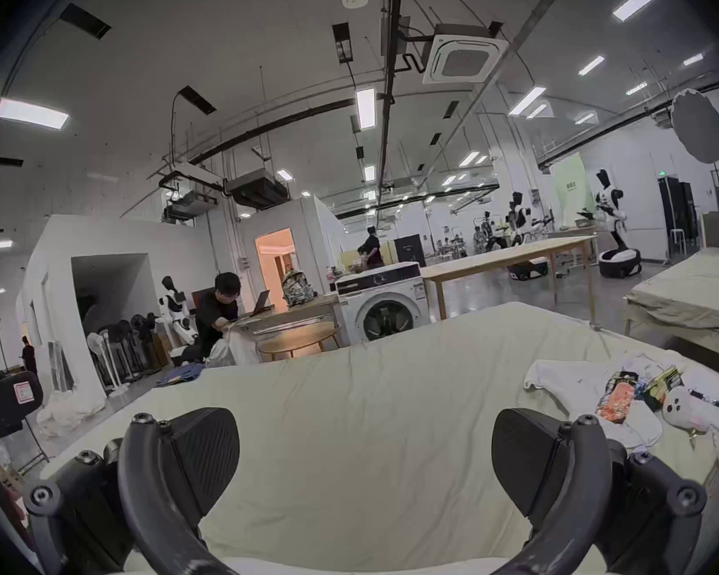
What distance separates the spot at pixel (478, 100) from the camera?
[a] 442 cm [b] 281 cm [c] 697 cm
[a]
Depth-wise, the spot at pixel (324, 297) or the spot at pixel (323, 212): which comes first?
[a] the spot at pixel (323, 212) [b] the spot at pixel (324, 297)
[b]
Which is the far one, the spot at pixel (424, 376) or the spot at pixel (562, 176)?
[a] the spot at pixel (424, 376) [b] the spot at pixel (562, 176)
[b]
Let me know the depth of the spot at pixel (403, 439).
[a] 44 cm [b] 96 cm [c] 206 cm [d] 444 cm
[a]
